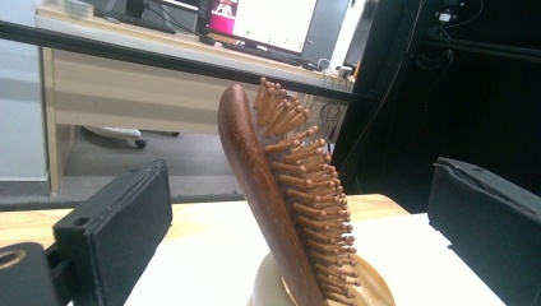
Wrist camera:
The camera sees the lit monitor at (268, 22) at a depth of 1.60 m.
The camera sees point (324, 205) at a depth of 0.11 m.
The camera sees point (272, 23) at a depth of 1.61 m.
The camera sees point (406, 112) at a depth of 1.37 m.
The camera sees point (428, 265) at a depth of 0.38 m.
